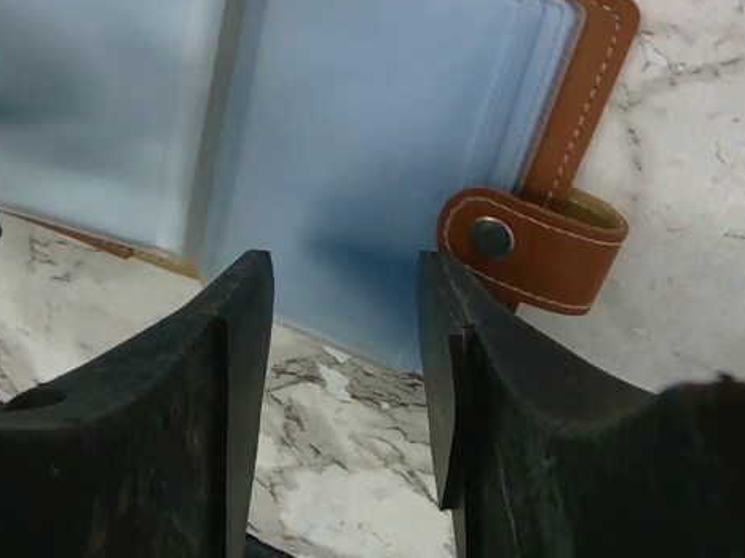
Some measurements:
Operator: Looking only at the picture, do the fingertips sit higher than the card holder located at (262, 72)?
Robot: No.
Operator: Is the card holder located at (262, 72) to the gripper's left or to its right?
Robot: Left.
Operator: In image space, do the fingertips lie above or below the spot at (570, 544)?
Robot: The fingertips appear above the spot at (570, 544) in the image.
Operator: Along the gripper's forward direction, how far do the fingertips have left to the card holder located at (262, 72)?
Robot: Around 3.8 cm forward.
